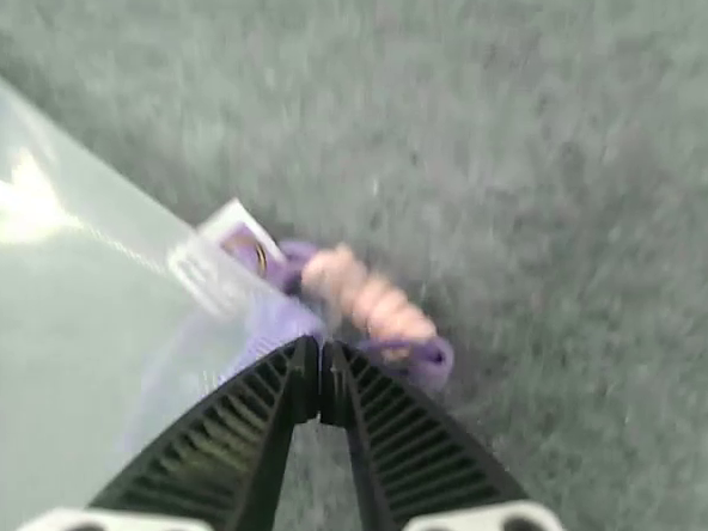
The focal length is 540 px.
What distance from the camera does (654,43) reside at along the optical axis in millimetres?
208

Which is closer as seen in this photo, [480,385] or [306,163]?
[480,385]

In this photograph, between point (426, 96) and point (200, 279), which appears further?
point (426, 96)

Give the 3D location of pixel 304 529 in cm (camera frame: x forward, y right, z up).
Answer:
(14.8, -1.3, -7.2)

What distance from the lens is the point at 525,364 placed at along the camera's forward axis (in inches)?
6.44

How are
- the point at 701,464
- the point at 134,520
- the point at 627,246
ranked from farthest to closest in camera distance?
the point at 627,246 > the point at 701,464 > the point at 134,520

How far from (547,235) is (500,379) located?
52 mm

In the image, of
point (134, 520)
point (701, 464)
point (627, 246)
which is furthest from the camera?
point (627, 246)

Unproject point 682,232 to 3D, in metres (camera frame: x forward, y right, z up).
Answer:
(0.180, 0.110, 0.011)

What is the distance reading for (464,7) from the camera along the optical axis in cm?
21.3

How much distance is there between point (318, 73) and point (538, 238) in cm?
10.0

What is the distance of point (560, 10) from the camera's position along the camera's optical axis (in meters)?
0.21

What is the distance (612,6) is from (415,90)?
91 mm

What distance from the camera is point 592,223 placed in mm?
181

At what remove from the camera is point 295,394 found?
4.59 inches

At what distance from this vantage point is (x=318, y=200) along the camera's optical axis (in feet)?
0.60

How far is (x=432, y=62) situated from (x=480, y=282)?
88 mm

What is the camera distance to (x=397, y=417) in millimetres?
101

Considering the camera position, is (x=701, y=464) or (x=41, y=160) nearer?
(x=701, y=464)

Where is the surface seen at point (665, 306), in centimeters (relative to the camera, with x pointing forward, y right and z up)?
(17.1, 9.9, -1.3)

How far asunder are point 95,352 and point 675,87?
8.73 inches

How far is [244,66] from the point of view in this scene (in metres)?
0.20

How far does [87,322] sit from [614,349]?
6.36 inches
